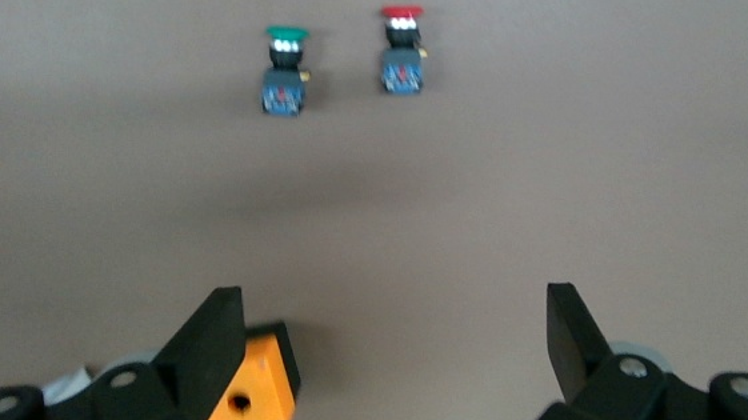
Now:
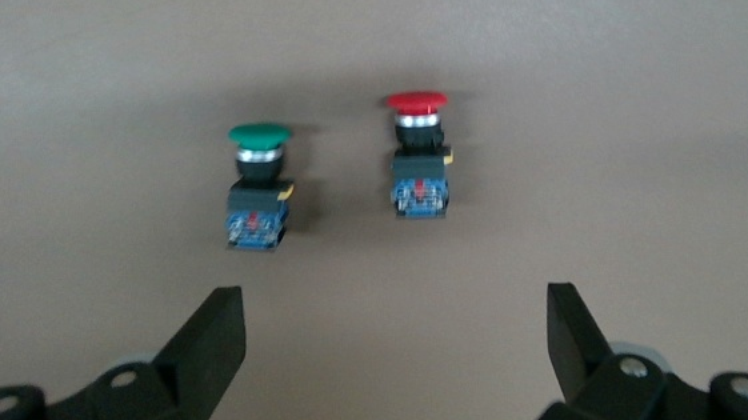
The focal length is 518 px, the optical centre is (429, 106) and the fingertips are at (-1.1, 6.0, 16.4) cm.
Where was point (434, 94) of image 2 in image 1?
[414, 6]
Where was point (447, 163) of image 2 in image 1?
[422, 56]
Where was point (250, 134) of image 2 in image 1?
[280, 30]
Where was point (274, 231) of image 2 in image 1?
[296, 102]
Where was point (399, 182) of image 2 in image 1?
[387, 66]
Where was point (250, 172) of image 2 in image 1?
[280, 59]
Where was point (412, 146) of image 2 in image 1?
[397, 42]
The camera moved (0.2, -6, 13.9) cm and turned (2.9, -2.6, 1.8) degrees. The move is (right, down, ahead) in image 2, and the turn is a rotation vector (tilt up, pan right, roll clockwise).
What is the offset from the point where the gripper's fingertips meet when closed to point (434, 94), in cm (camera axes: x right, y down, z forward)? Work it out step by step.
Match in image 1: (414, 6)
Lens distortion: small
With the camera's turn undone = (414, 6) rotated by (-2.9, 2.6, -1.8) degrees = (435, 33)
Disparity in y = 33 - 94 = -61 px
Pixels from centre = 33 - 106 = -73 px
Depth = (focal length · move down - pixels from centre · move ahead) / disparity = (518 · (-6) - (-73) · 13.9) / (-61) = (-3108 - (-1014.7)) / (-61) = -2093.3 / (-61) = 34.3 cm
Right of the camera = (x - centre x) · depth / focal length = (434 - 429) · 34.3 / 518 = 0.3 cm
Down from the camera = (y - centre y) · depth / focal length = (94 - 106) · 34.3 / 518 = -0.8 cm
From the fingertips = (right, down, depth) - fingertips = (0.3, -0.8, 34.3) - (-1.1, 6.0, 16.4) = (1.4, -6.8, 17.9) cm
If I closed now, would that point be between the fingertips? no
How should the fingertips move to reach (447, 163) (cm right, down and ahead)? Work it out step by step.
Match in image 1: (422, 56)
Lens distortion: small
With the camera's turn undone = (422, 56) rotated by (-2.9, 2.6, -1.8) degrees = (444, 82)
Disparity in y = 82 - 163 = -81 px
Pixels from centre = 82 - 106 = -24 px
Depth = (focal length · move down - pixels from centre · move ahead) / disparity = (518 · (-6) - (-24) · 13.9) / (-81) = (-3108 - (-333.6)) / (-81) = -2774.4 / (-81) = 34.3 cm
Right of the camera = (x - centre x) · depth / focal length = (447 - 429) · 34.3 / 518 = 1.2 cm
Down from the camera = (y - centre y) · depth / focal length = (163 - 106) · 34.3 / 518 = 3.8 cm
From the fingertips = (right, down, depth) - fingertips = (1.2, 3.8, 34.3) - (-1.1, 6.0, 16.4) = (2.3, -2.2, 17.9) cm
If I closed now, would that point be between the fingertips? no
